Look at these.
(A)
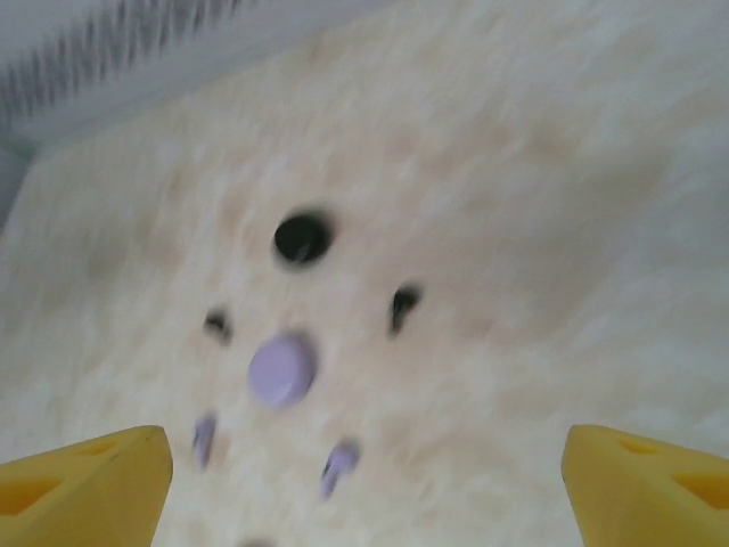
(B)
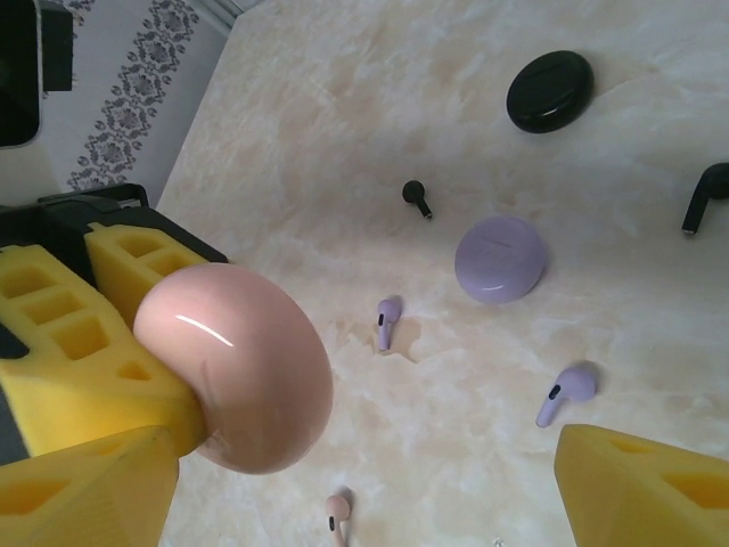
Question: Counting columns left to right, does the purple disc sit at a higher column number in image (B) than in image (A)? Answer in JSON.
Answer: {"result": "yes"}

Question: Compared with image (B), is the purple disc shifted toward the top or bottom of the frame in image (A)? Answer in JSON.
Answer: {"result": "bottom"}

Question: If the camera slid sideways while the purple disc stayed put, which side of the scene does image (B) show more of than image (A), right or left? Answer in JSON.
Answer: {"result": "left"}

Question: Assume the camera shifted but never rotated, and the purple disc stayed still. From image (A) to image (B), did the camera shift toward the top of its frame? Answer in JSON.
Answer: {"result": "no"}

